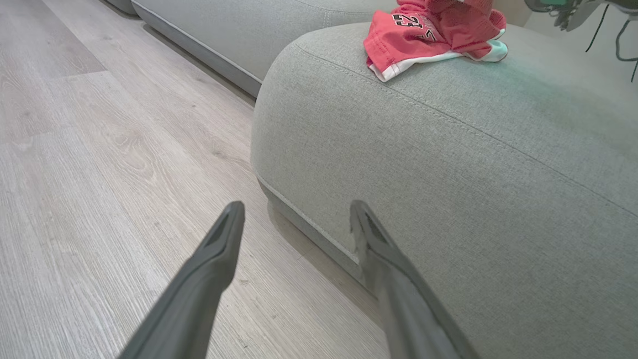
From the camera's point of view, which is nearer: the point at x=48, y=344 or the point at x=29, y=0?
The point at x=48, y=344.

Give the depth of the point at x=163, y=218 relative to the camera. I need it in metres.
0.495 m.

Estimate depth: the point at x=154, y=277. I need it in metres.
0.415 m.

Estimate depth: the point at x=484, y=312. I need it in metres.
0.291 m.

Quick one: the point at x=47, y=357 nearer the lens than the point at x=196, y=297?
No.

